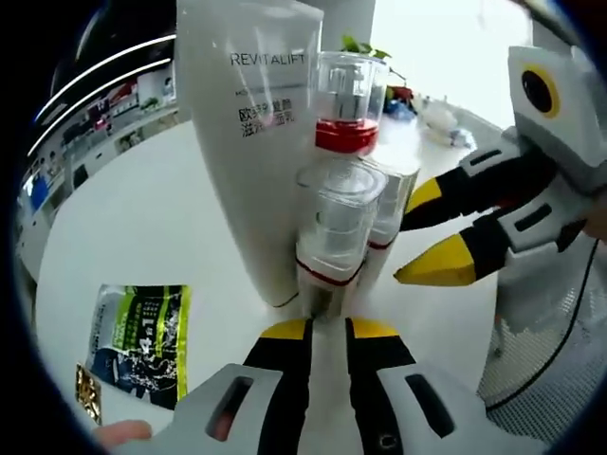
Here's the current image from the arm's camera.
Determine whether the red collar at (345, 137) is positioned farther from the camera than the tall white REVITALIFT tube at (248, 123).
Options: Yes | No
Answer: Yes
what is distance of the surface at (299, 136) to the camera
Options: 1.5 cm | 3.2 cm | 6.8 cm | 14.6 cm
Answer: 6.8 cm
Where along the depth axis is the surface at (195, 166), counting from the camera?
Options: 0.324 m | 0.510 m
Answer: 0.324 m
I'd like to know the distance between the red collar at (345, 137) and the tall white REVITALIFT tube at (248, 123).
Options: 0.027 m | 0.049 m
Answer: 0.049 m
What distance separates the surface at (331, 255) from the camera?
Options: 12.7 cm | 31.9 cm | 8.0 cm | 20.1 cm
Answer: 8.0 cm
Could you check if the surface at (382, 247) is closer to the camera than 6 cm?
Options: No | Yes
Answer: No
